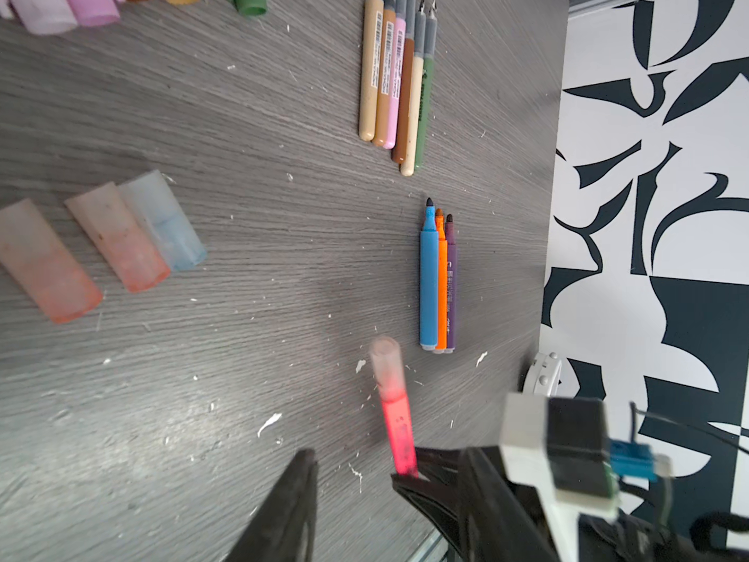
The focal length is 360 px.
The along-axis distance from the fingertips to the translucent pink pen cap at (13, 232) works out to 1.6 in.
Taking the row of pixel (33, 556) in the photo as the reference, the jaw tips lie above it.
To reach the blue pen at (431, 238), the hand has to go right.
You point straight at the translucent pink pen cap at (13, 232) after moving 4.4 in left and 1.9 in up.
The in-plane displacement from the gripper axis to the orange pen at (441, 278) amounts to 2.1 in right and 2.4 in down.
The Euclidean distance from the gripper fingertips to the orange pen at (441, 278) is 9.0 in.
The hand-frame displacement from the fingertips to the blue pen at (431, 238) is 1.7 in right, 1.1 in down and 8.6 in forward.
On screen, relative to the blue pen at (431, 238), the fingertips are lower.
